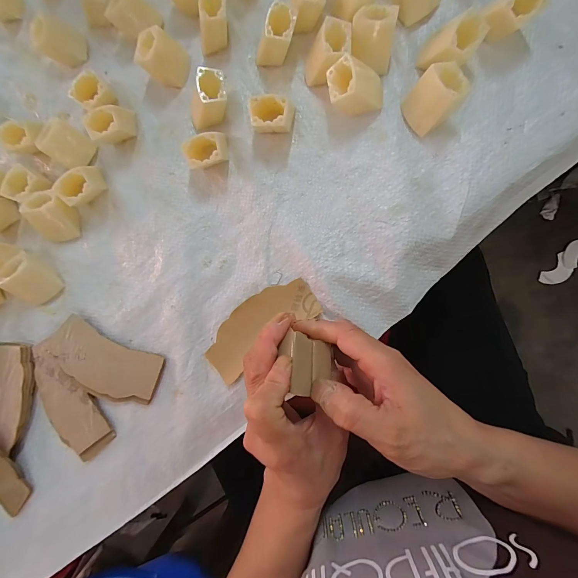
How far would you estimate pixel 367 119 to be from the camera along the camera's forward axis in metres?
0.282

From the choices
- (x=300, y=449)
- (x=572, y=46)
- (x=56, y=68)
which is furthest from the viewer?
(x=56, y=68)

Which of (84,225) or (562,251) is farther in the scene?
(562,251)

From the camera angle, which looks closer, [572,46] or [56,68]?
[572,46]

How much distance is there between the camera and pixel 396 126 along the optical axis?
276mm

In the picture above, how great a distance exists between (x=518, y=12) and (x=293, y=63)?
0.617 feet

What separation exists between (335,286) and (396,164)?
0.121 m

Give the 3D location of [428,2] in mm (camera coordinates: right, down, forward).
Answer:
(127, -259, 277)

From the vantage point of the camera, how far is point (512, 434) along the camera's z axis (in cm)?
18.7

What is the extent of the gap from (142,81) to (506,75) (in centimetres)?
35.3

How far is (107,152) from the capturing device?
330 mm

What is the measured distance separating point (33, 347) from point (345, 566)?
0.334m

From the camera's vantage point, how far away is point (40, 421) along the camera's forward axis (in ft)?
0.991

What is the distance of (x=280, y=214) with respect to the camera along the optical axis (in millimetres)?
284

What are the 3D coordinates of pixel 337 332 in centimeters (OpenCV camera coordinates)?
(3.2, 2.9, 20.2)

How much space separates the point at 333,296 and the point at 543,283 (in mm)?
929

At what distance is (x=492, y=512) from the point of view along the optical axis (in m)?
0.206

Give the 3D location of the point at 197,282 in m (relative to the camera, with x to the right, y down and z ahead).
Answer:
(-0.087, -0.006, 0.289)

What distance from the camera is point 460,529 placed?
199 mm

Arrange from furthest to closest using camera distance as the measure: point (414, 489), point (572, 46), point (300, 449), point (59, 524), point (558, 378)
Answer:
point (558, 378) > point (59, 524) > point (572, 46) > point (414, 489) > point (300, 449)

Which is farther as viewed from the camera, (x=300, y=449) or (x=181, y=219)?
(x=181, y=219)

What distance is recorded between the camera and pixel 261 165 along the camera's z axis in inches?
11.57

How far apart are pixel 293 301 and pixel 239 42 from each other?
0.273m
